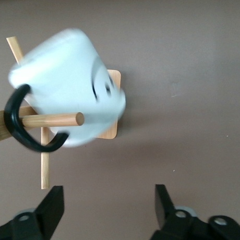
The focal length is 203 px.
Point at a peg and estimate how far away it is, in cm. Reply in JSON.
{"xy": [56, 120], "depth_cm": 15.0}
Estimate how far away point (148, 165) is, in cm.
48.8
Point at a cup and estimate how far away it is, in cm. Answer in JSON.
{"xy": [66, 88], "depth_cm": 18.4}
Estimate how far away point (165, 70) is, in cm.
45.6
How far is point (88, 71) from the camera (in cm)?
18.7
